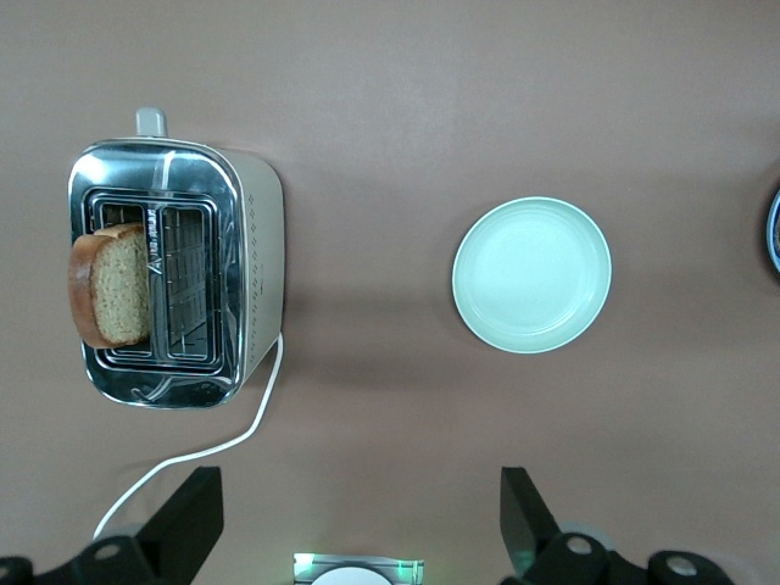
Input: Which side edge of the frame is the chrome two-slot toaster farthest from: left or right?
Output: right
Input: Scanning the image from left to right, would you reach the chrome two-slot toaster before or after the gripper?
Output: before
